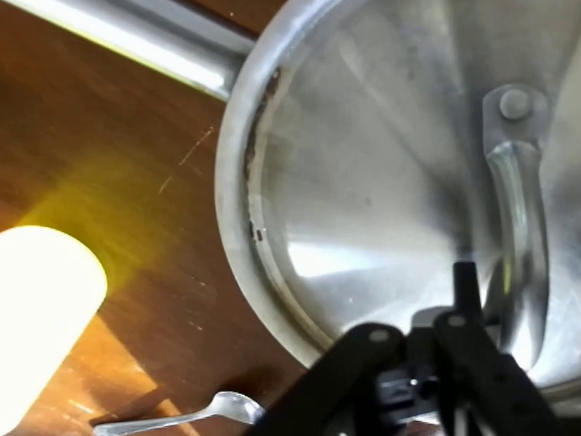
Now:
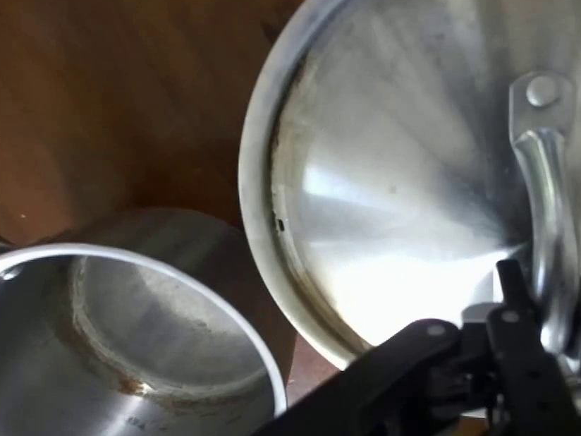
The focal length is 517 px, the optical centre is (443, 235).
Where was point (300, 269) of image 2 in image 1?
moved
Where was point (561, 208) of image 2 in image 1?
moved
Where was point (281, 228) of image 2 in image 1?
moved
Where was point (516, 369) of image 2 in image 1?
on the gripper
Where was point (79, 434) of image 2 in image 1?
hidden
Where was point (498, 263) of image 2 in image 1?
moved
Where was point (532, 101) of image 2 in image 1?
moved
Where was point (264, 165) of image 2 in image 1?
moved
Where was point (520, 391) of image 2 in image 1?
on the gripper
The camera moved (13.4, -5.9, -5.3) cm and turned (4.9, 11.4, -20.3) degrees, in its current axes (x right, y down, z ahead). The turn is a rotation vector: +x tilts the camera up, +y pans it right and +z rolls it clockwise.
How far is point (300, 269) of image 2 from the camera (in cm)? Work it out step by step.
Match in image 1: it moved, so can't triangulate
Depth ≈ 17.9 cm
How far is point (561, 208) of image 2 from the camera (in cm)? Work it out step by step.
Match in image 1: it moved, so can't triangulate
Depth ≈ 14.9 cm
